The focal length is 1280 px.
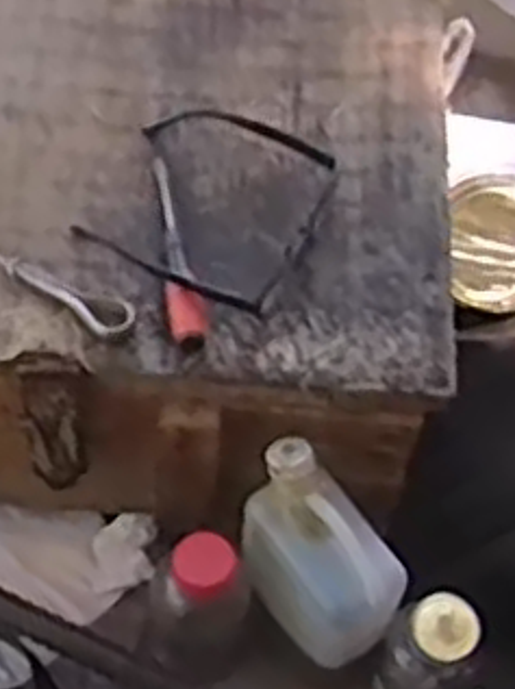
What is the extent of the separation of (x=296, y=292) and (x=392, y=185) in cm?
10.6

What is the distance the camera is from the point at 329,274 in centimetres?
83.3

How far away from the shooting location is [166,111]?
90.1 centimetres

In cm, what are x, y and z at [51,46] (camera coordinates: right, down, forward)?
(-14.3, -20.6, 91.4)

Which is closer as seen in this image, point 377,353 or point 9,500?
point 377,353

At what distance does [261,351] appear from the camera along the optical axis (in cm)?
79.5

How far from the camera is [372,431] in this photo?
81.8cm

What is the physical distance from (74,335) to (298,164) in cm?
19.9

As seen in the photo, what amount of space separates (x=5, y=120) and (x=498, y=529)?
0.433m

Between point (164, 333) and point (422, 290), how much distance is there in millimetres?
168

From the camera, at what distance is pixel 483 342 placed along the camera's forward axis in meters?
0.970

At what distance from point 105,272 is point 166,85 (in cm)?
16.9

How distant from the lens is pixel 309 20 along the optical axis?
0.945 metres

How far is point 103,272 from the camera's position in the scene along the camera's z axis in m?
0.814

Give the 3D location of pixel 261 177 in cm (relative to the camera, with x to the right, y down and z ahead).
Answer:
(0.3, -11.2, 87.2)

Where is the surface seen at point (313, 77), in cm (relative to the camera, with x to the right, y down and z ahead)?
(4.1, -18.9, 91.9)

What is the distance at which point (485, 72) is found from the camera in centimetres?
118.1

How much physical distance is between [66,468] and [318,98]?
1.021 feet

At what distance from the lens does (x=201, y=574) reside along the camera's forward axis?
2.640ft
